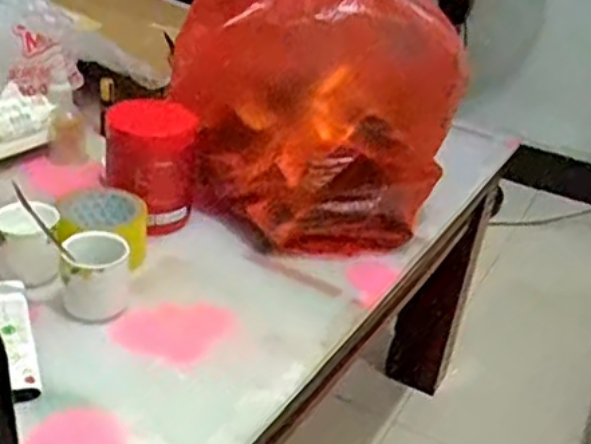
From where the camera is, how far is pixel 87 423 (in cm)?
64.9

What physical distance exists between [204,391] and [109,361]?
0.092 metres

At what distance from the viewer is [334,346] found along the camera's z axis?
0.762m

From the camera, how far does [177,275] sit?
86.1cm

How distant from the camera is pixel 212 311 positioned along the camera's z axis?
80.1 centimetres

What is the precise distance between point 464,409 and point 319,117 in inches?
29.12

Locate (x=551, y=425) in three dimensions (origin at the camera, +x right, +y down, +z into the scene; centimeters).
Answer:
(48.0, 38.2, 148.0)

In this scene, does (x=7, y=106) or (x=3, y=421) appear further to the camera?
(x=7, y=106)

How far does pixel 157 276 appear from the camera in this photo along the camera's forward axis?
0.863 m

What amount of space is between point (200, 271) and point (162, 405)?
0.206 meters

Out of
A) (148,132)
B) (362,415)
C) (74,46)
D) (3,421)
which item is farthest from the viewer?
(362,415)

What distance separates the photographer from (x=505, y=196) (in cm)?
232.0

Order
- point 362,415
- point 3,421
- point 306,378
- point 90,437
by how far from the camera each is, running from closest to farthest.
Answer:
point 3,421 → point 90,437 → point 306,378 → point 362,415

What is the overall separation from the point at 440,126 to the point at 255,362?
1.328 feet

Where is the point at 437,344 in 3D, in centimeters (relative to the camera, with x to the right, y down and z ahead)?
(25.5, 21.9, 140.8)

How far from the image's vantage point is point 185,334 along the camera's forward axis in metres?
0.773

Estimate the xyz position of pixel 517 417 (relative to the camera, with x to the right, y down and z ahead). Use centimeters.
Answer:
(41.3, 36.3, 146.1)

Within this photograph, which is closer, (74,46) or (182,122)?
(182,122)

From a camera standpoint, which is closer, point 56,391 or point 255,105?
point 56,391

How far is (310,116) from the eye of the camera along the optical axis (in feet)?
3.072

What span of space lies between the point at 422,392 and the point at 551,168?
37.47 inches

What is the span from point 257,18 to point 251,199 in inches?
8.33

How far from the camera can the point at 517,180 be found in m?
2.215
